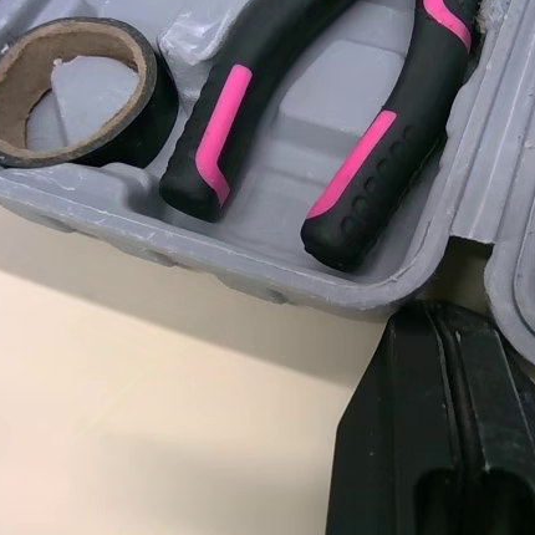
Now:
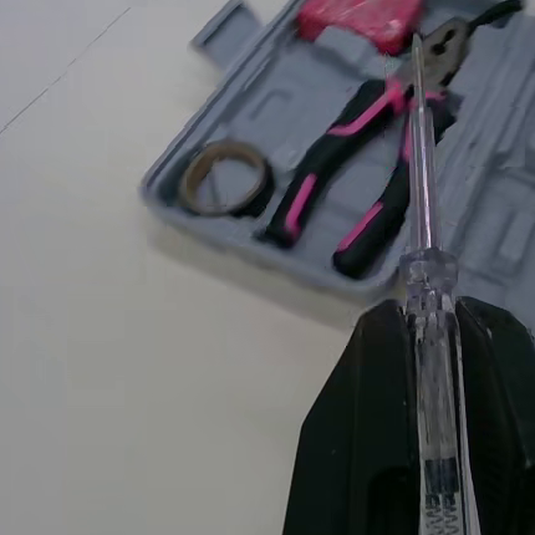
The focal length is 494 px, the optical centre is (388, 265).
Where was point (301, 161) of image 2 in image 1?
[222, 41]
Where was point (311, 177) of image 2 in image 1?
[241, 71]
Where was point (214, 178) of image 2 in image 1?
[56, 96]
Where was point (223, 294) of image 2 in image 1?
[92, 324]
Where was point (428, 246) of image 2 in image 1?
moved
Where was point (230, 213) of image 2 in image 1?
[80, 158]
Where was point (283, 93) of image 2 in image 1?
out of view
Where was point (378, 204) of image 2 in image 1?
[386, 115]
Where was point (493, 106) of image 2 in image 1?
out of view
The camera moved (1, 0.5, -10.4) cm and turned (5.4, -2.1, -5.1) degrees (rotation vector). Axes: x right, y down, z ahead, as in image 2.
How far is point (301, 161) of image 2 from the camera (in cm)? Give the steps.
In image 1: (222, 41)
Lens distortion: small
Corrected for the turn = (222, 41) rotated by (-5.4, 2.1, 5.1) degrees = (265, 85)
Disparity in y = 85 - 161 = -76 px
Pixels from centre = 85 - 265 = -180 px
Depth = (focal length * move down - pixels from centre * move ahead) / disparity = (494 * 0.5 - (-180) * (-10.4)) / (-76) = (247 - 1872) / (-76) = -1625 / (-76) = 21.4 cm
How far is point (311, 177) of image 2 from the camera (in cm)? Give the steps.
In image 1: (241, 71)
Lens distortion: small
Corrected for the turn = (241, 71) rotated by (-5.4, 2.1, 5.1) degrees = (280, 114)
Disparity in y = 114 - 177 = -63 px
Pixels from centre = 114 - 265 = -151 px
Depth = (focal length * move down - pixels from centre * move ahead) / disparity = (494 * 0.5 - (-151) * (-10.4)) / (-63) = (247 - 1570.4) / (-63) = -1323.4 / (-63) = 21.0 cm
